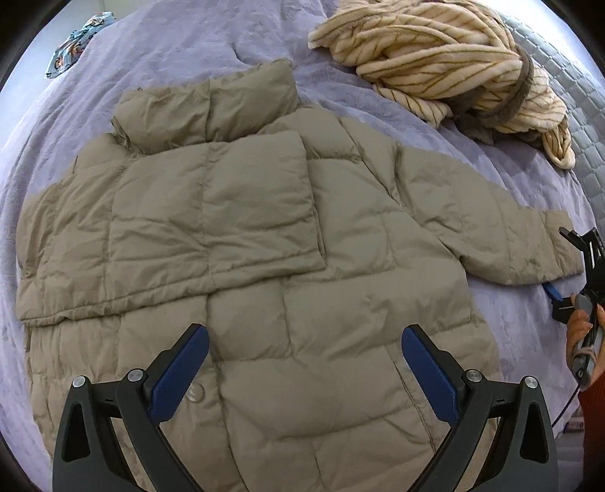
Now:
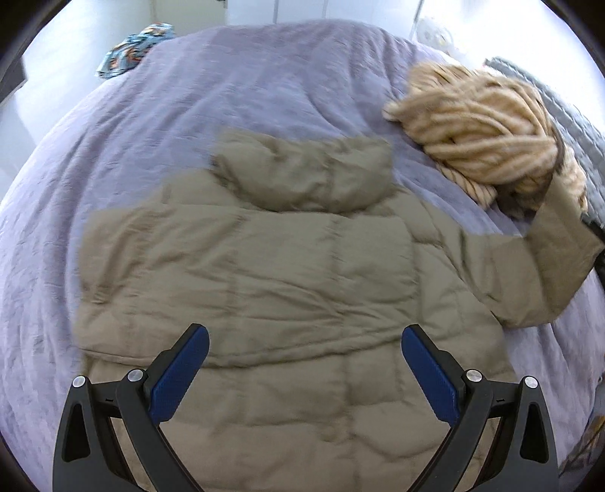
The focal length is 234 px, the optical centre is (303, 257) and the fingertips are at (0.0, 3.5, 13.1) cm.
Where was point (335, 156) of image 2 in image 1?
[221, 85]
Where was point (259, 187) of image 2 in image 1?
[140, 135]
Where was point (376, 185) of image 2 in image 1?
[265, 103]
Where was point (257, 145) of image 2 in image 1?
[146, 96]
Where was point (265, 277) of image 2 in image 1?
[131, 218]
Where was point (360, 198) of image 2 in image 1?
[244, 119]
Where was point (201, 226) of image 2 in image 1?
[90, 183]
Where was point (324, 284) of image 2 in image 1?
[183, 214]
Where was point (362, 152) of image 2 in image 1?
[252, 74]
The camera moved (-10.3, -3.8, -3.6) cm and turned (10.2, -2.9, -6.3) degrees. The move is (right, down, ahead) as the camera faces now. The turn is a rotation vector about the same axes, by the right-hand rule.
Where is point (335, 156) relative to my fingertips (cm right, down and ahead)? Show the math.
In image 1: (221, 85)
Lens distortion: too large to triangulate
Estimated depth: about 27.4 cm
Right of the camera: about 4.1 cm
Down from the camera: about -12.8 cm
Offset = (right, down, depth) - fingertips = (4.1, -12.8, 27.4) - (0.0, 3.5, 13.1) = (4.1, -16.3, 14.3) cm
Would the fingertips close on that exact spot? no
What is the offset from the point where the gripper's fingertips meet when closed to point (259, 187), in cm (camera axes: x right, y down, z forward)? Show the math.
In image 1: (140, 135)
Lens distortion: too large to triangulate
Estimated depth: about 25.0 cm
Right of the camera: about -4.9 cm
Down from the camera: about -7.8 cm
Offset = (right, down, depth) - fingertips = (-4.9, -7.8, 25.0) - (0.0, 3.5, 13.1) = (-4.9, -11.3, 11.9) cm
Would the fingertips close on that exact spot? no
